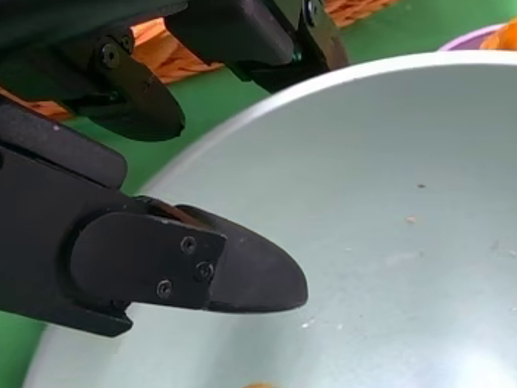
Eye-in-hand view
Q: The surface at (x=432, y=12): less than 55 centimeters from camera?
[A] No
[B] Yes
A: B
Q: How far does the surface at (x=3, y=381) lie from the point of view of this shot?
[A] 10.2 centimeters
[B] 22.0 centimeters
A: B
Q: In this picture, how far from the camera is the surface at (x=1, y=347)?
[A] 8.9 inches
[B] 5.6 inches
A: A
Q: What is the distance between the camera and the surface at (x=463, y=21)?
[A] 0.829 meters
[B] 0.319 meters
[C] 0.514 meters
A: B
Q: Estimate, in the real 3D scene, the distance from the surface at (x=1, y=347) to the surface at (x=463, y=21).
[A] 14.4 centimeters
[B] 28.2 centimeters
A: B
